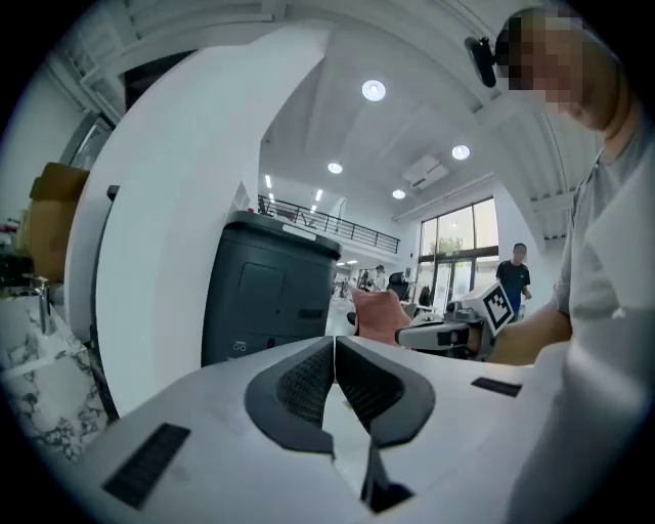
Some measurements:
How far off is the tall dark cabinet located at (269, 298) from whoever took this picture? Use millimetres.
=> Roughly 540 mm
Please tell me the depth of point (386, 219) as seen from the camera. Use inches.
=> Roughly 267.3 in
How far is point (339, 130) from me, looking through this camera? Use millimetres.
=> Roughly 3791 mm
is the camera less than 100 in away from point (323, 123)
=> No
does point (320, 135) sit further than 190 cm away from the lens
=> Yes
